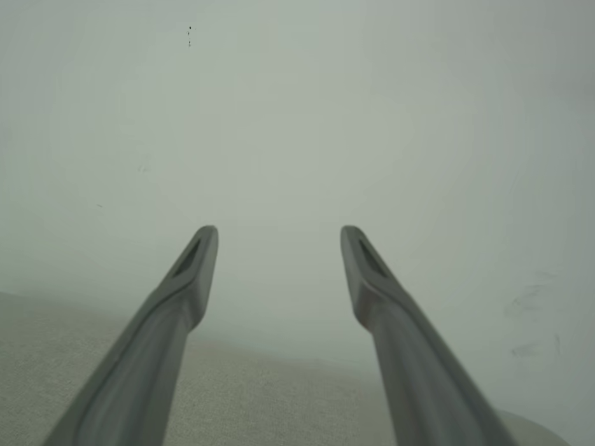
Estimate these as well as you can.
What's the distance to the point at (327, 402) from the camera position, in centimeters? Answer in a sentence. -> From where the picture was taken, the point at (327, 402) is about 40.9 centimeters away.
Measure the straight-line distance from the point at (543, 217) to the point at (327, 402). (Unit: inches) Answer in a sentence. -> Going straight from the point at (543, 217) to the point at (327, 402) covers 17.6 inches.
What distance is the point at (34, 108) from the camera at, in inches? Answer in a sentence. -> The point at (34, 108) is at a depth of 25.4 inches.
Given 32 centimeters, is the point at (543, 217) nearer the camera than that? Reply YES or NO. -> NO
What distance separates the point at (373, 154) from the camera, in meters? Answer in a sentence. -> The depth of the point at (373, 154) is 0.547 meters.
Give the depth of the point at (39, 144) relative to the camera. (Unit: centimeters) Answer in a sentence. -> From where the picture was taken, the point at (39, 144) is about 65.9 centimeters away.
